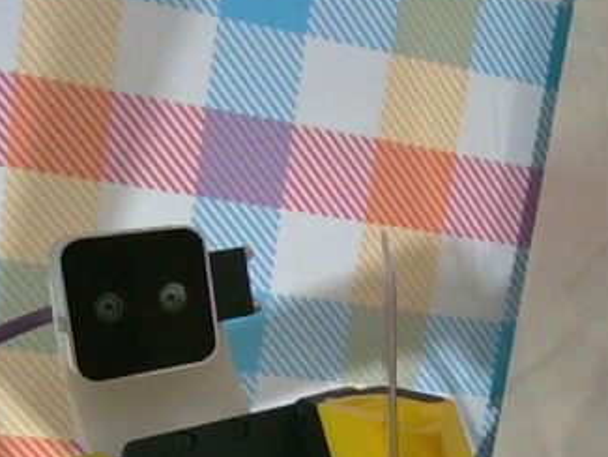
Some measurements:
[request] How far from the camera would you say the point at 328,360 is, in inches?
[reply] 30.9 inches.
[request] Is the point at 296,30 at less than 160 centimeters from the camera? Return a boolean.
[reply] True
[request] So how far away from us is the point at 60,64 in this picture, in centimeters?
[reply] 73.9 centimeters.
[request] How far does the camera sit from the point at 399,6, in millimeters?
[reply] 779 millimeters.
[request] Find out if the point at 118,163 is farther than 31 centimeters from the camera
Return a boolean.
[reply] True
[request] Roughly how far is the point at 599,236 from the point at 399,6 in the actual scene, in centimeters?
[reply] 33.0 centimeters.
